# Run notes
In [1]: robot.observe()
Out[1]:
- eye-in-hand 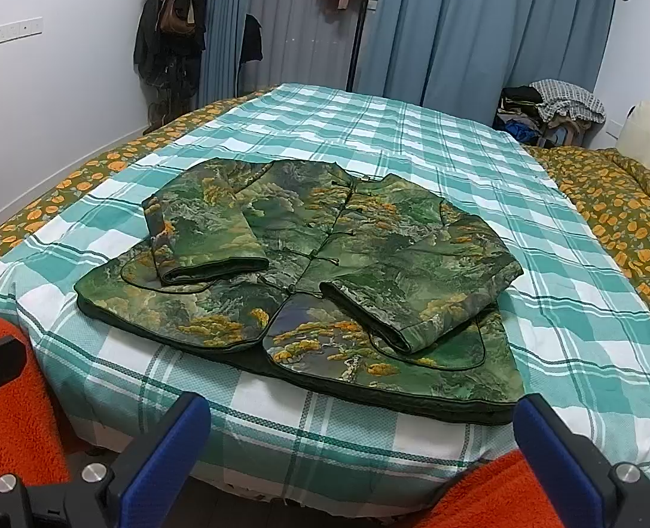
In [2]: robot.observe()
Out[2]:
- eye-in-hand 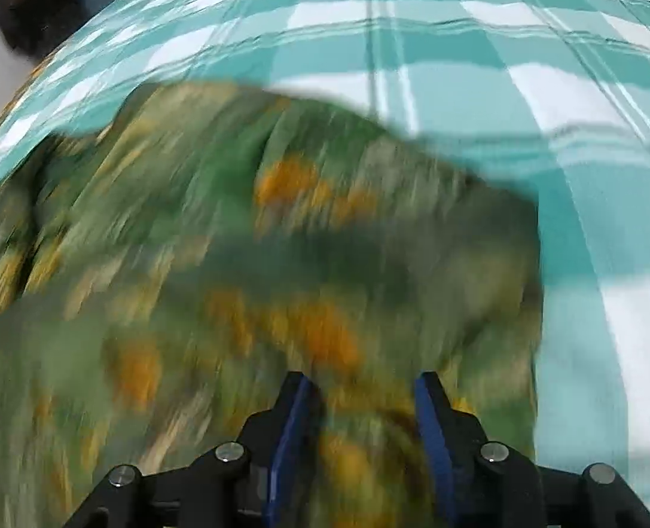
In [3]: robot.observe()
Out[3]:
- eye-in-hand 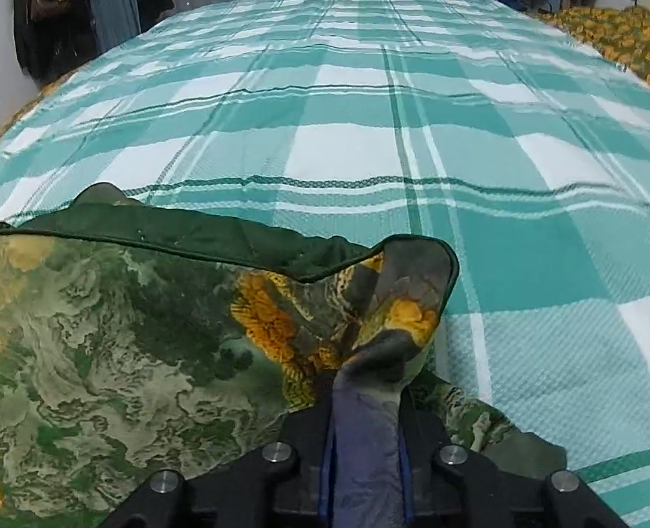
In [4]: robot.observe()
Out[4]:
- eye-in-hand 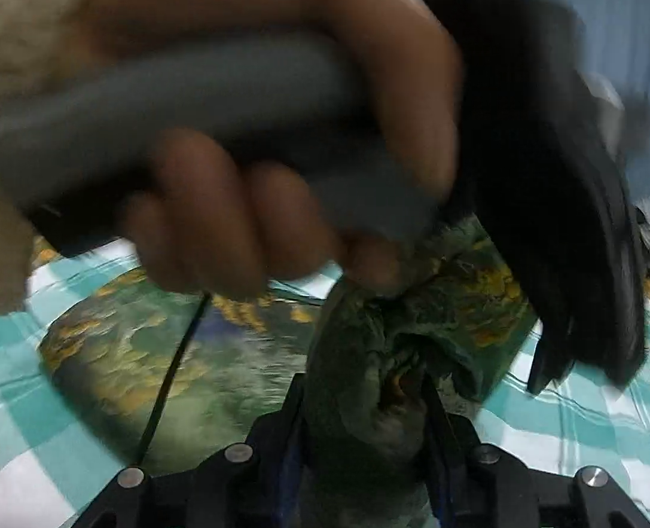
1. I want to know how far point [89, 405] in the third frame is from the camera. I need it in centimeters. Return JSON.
{"value_cm": 10.8}
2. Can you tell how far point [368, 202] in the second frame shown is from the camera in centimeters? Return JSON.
{"value_cm": 14.2}
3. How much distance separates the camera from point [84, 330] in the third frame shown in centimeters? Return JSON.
{"value_cm": 12.0}
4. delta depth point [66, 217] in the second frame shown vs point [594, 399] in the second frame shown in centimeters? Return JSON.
{"value_cm": 8.7}
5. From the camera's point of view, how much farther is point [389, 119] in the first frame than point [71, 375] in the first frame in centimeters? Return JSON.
{"value_cm": 116.9}
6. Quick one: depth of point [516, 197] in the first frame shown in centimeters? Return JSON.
{"value_cm": 96.5}
